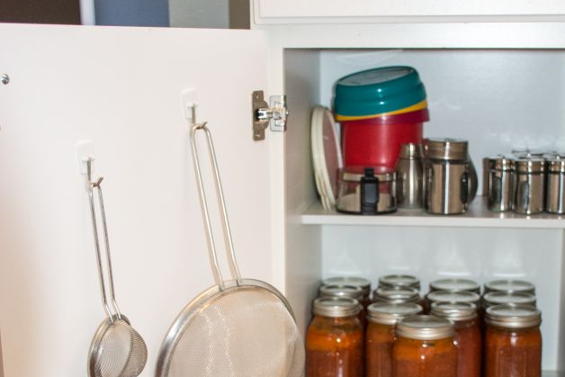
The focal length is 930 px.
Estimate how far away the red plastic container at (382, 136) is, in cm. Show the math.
Edges: (340, 132), (428, 120)
Physical span: about 15.6 cm
Span in pixels = sqrt((428 - 340)^2 + (132 - 120)^2) = 89 px
Distance = focal length * physical span / span in pixels = 930 * 15.6 / 89 = 163.0 cm
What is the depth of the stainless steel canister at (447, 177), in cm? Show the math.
Edges: (450, 139), (450, 216)
Physical span: about 12.5 cm
Span in pixels = 216 - 139 = 77 px
Distance = focal length * physical span / span in pixels = 930 * 12.5 / 77 = 151.0 cm
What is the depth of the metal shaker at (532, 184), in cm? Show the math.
Edges: (531, 154), (529, 216)
Physical span: about 10.3 cm
Span in pixels = sqrt((531 - 529)^2 + (216 - 154)^2) = 62 px
Distance = focal length * physical span / span in pixels = 930 * 10.3 / 62 = 154.5 cm
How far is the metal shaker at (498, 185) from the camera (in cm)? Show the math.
Edges: (501, 156), (499, 214)
Physical span: about 9.7 cm
Span in pixels = sqrt((501 - 499)^2 + (214 - 156)^2) = 58 px
Distance = focal length * physical span / span in pixels = 930 * 9.7 / 58 = 155.5 cm
